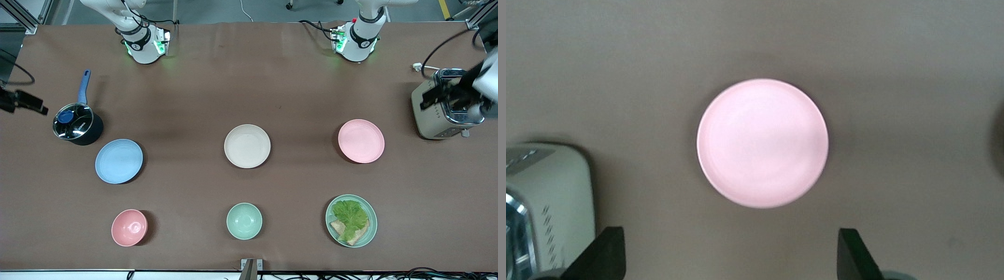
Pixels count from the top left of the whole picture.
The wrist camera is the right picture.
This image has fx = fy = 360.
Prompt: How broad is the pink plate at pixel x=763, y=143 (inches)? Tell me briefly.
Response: Looks like 8.0 in.

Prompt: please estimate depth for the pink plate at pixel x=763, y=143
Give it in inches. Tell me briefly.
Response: Estimated at 22.6 in.

